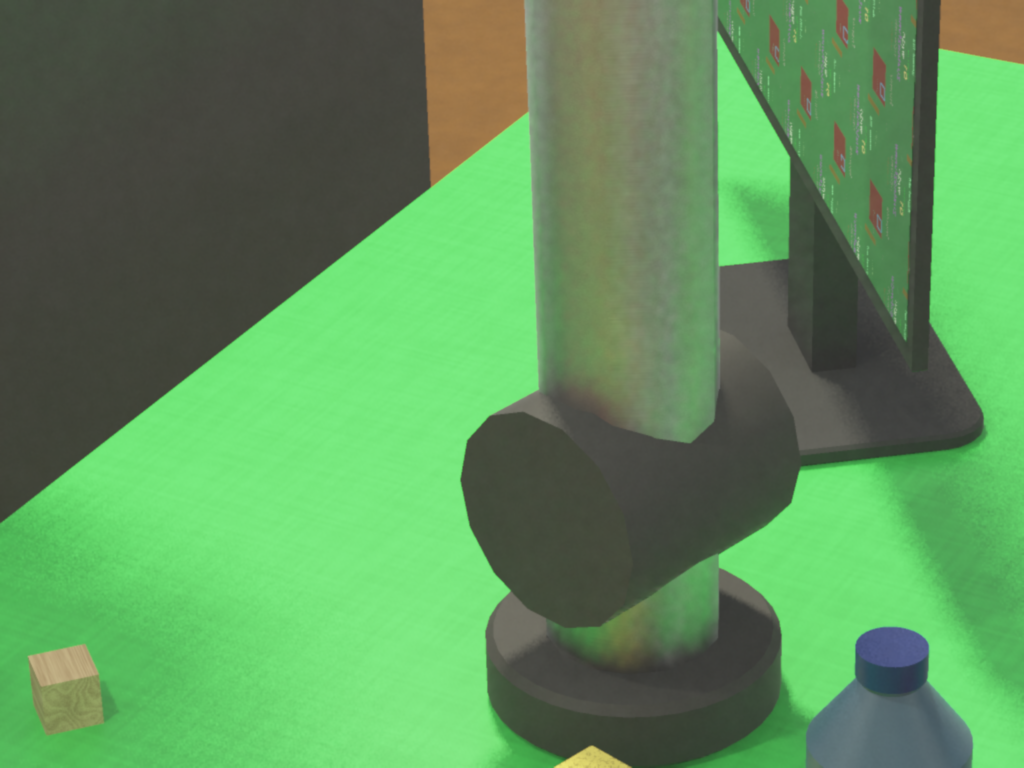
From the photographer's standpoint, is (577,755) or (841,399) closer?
(577,755)

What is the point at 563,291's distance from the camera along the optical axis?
1.510 meters

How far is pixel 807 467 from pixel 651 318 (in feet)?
1.107

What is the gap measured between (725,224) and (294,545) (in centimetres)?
42.7

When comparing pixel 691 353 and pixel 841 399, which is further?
pixel 841 399

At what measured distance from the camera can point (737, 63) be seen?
1.948m

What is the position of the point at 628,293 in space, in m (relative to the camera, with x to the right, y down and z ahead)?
(0.050, -0.039, 1.497)

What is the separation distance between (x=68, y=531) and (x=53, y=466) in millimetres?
426

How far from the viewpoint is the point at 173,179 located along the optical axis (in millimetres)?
2255

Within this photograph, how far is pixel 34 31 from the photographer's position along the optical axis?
2.083m

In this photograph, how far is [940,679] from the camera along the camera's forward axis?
164.3 cm

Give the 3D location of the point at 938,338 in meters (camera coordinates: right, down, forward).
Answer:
(0.237, -0.025, 1.920)

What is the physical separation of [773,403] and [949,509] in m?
0.234

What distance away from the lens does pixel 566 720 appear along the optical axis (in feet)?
5.179

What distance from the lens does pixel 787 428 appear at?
1579 millimetres

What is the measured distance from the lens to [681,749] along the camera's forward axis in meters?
1.580
